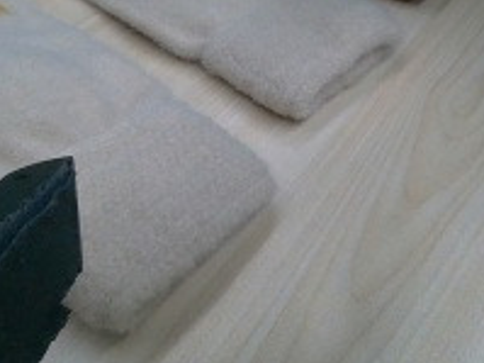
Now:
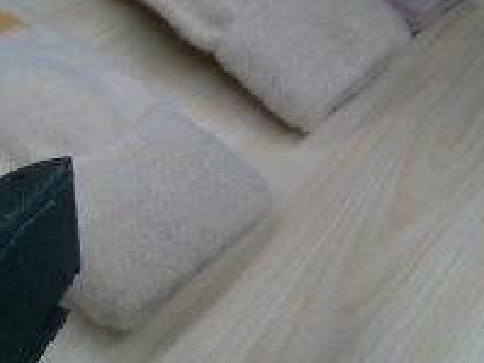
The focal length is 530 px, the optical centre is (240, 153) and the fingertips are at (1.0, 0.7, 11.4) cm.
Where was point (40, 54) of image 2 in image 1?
[23, 41]
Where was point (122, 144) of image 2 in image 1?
[114, 133]
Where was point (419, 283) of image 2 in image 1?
[436, 267]
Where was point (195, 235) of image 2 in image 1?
[194, 226]
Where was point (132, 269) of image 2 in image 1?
[127, 267]
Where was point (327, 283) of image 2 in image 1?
[337, 271]
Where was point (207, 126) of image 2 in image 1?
[204, 109]
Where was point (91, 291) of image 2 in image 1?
[83, 292]
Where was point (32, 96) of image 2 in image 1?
[15, 86]
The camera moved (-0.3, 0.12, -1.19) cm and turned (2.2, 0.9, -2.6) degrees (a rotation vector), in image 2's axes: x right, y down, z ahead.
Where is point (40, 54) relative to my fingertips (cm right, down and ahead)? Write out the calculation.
Same point in image 1: (23, 41)
Lens distortion: small
Corrected for the turn = (23, 41) rotated by (-2.2, -0.9, 2.6) degrees = (20, 52)
Disparity in x = 20 - 40 = -20 px
Pixels from centre = 20 - 240 = -220 px
Depth = (focal length × move right - pixels from centre × move ahead) / disparity = (530 × (-0.3) - (-220) × (-1.19)) / (-20) = (-159 - 261.8) / (-20) = -420.8 / (-20) = 21.0 cm
Right of the camera = (x - centre x) × depth / focal length = (40 - 240) × 21.0 / 530 = -7.9 cm
Down from the camera = (y - centre y) × depth / focal length = (54 - 153) × 21.0 / 530 = -3.9 cm
Offset = (right, down, depth) - fingertips = (-7.9, -3.9, 21.0) - (1.0, 0.7, 11.4) = (-8.9, -4.6, 9.6) cm
Would the fingertips close on that exact spot? no
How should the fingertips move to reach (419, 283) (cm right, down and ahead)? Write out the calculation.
Same point in image 1: (436, 267)
Lens distortion: small
Corrected for the turn = (436, 267) rotated by (-2.2, -0.9, 2.6) degrees = (423, 296)
Disparity in y = 296 - 283 = 13 px
Pixels from centre = 296 - 153 = 143 px
Depth = (focal length × move down - pixels from centre × move ahead) / disparity = (530 × 0.12 - 143 × (-1.19)) / 13 = (63.6 - (-170.17)) / 13 = 233.77 / 13 = 18.0 cm
Right of the camera = (x - centre x) × depth / focal length = (419 - 240) × 18.0 / 530 = 6.1 cm
Down from the camera = (y - centre y) × depth / focal length = (283 - 153) × 18.0 / 530 = 4.4 cm
Offset = (right, down, depth) - fingertips = (6.1, 4.4, 18.0) - (1.0, 0.7, 11.4) = (5.1, 3.7, 6.6) cm
Would the fingertips close on that exact spot? no
